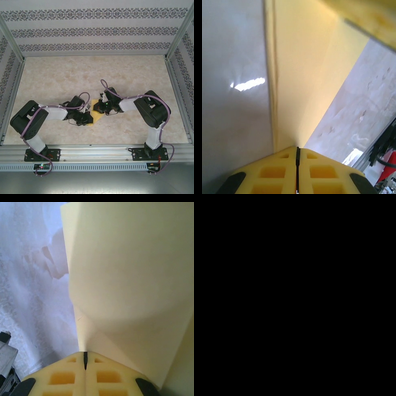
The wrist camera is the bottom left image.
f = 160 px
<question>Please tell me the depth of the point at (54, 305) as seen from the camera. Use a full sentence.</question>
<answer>From where the picture was taken, the point at (54, 305) is about 4.4 in away.</answer>
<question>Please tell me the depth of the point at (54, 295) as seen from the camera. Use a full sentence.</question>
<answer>From where the picture was taken, the point at (54, 295) is about 4.3 in away.</answer>
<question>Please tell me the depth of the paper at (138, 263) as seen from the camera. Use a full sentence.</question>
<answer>From where the picture was taken, the paper at (138, 263) is about 2.1 in away.</answer>
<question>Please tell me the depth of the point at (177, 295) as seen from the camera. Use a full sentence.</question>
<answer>From where the picture was taken, the point at (177, 295) is about 1.9 in away.</answer>
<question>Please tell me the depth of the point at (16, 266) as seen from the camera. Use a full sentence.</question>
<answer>From where the picture was taken, the point at (16, 266) is about 6.1 in away.</answer>
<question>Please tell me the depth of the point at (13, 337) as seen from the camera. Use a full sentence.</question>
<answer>From where the picture was taken, the point at (13, 337) is about 10.7 in away.</answer>
